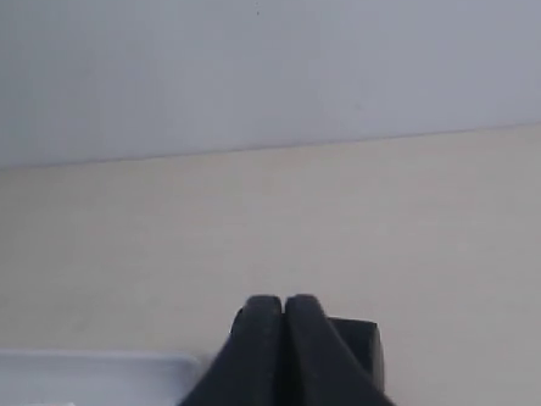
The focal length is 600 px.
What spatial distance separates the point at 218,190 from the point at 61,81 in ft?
0.812

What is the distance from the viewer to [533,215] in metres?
0.532

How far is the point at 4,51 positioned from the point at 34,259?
267 millimetres

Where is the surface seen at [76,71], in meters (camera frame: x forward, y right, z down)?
(0.727, -0.235, -0.160)

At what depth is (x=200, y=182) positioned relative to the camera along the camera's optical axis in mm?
711

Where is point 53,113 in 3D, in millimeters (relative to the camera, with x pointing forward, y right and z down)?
(775, -279, -115)

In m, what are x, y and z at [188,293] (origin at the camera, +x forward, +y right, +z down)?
(0.547, -0.074, 0.081)

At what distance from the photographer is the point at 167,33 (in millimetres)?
666

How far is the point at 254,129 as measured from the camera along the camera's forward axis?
2.374 ft

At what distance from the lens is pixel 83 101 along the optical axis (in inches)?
29.62

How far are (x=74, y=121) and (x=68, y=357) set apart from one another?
0.365 m

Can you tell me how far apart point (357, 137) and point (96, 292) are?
335mm

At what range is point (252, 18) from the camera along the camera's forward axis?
2.075ft

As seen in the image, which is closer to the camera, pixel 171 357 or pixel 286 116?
pixel 171 357

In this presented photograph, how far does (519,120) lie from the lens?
25.44 inches

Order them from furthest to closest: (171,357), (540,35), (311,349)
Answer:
(540,35) → (171,357) → (311,349)

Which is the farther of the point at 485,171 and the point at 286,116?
the point at 286,116

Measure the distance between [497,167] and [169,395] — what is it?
381 millimetres

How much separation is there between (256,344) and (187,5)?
0.598 m

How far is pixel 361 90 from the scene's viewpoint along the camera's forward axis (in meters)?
0.661

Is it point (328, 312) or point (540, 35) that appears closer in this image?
point (328, 312)

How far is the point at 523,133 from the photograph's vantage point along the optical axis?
0.645m

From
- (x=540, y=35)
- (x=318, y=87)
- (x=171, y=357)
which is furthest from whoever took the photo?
(x=318, y=87)
